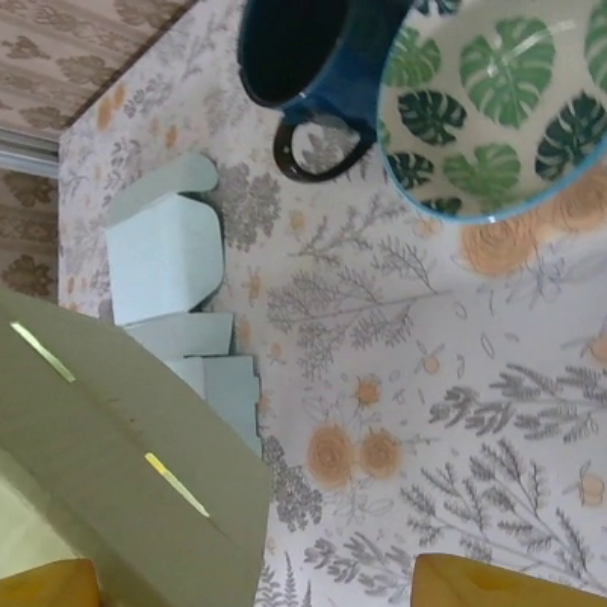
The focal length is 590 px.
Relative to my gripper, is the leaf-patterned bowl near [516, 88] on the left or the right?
Right.

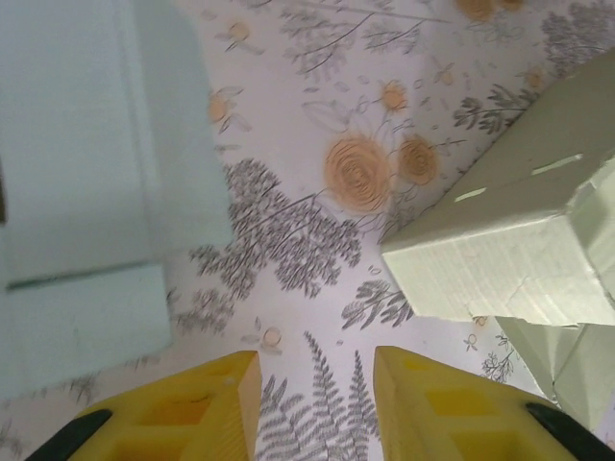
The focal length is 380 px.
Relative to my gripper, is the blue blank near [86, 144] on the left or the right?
Left.

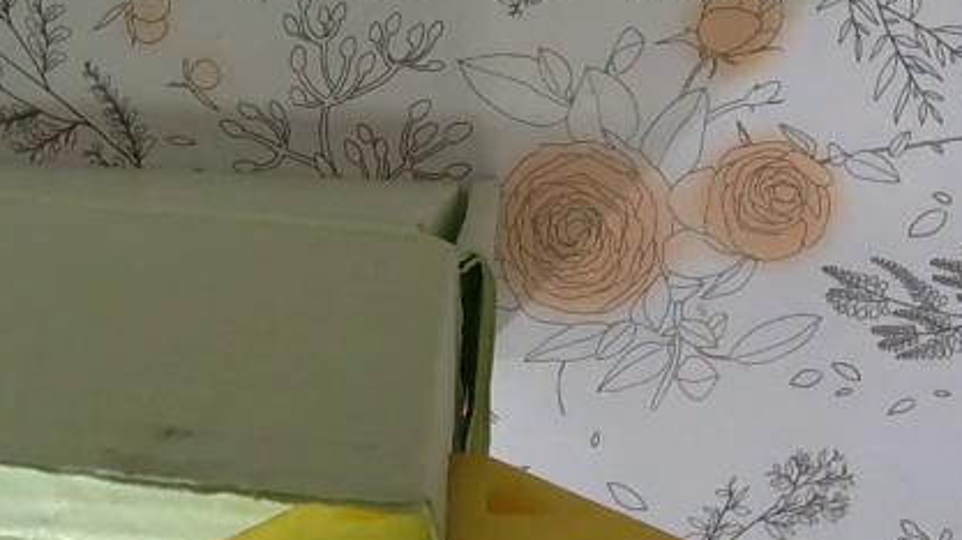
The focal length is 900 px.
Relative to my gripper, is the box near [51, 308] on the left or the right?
Left.

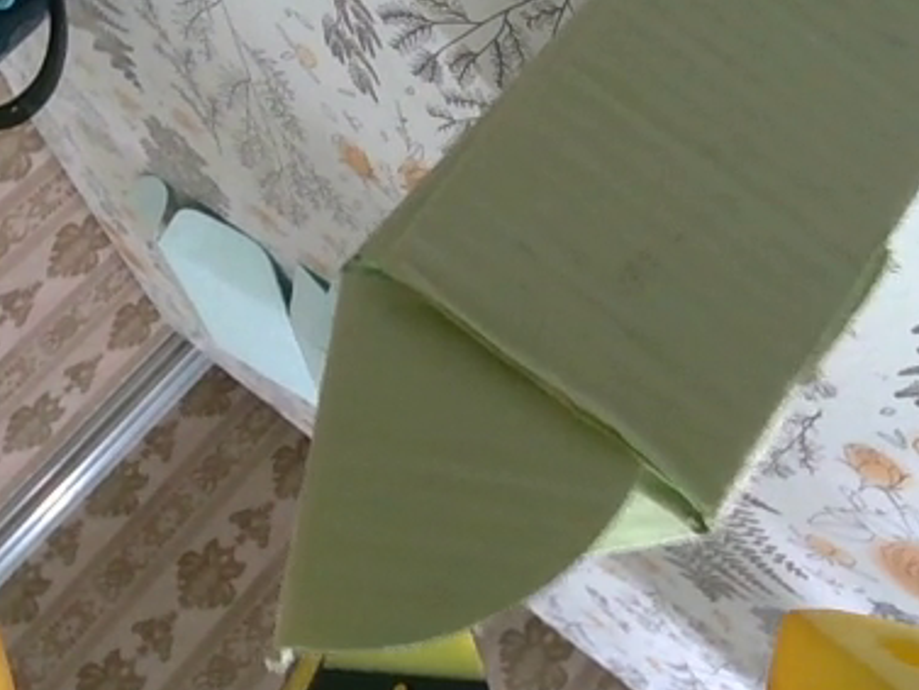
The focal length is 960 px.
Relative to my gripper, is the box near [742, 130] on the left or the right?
Right.

